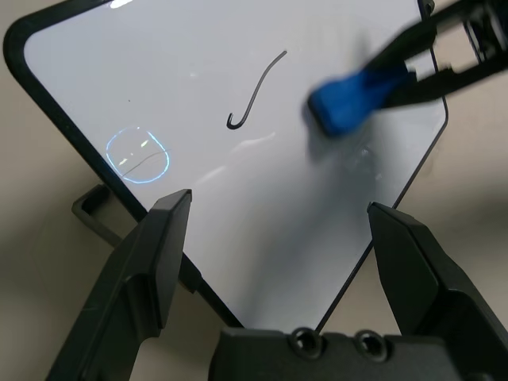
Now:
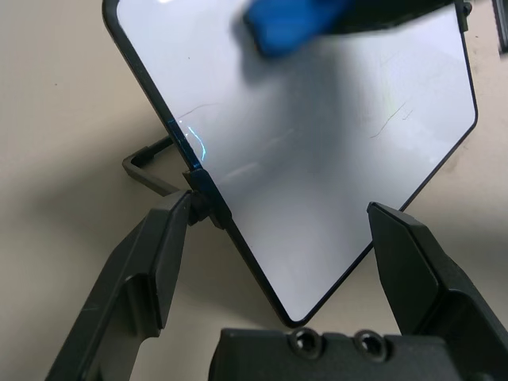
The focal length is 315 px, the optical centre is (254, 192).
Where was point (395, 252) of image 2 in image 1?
on the gripper
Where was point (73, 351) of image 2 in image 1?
on the gripper
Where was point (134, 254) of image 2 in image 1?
on the gripper
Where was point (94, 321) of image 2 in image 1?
on the gripper
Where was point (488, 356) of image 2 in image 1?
on the gripper
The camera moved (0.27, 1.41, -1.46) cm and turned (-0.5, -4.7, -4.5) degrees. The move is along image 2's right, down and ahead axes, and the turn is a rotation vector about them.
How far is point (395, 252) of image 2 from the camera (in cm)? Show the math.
Same point in image 1: it moves with the camera, so can't triangulate
Depth by eye: about 10.2 cm
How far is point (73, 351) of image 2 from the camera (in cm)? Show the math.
Same point in image 1: it moves with the camera, so can't triangulate
Depth by eye: about 5.8 cm
